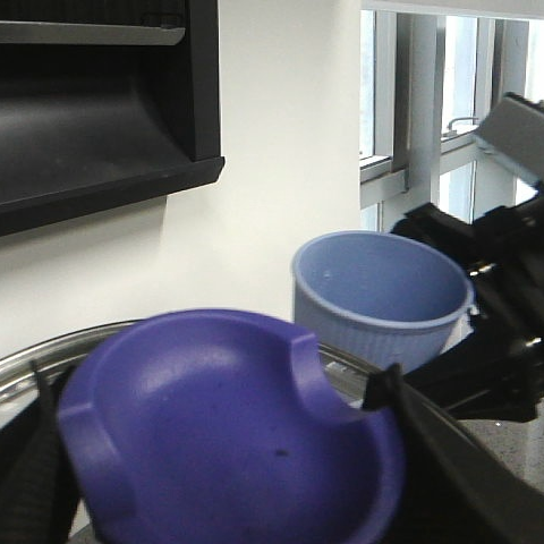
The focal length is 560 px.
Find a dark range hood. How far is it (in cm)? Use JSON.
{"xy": [15, 115], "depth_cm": 40.0}
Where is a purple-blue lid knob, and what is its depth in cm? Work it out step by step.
Pixel: (232, 431)
Edges: (58, 426), (396, 426)
Size in pixels = 396 − 58 = 338 px
Actual size ≈ 5.4 cm
Depth = focal length × actual size ÷ size in pixels = 560 × 5.4 ÷ 338 = 8.9 cm
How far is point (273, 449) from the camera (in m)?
0.096
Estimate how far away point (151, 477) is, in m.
0.091
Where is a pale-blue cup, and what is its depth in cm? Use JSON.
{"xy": [377, 296], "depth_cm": 31.4}
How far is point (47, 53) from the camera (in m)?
0.418
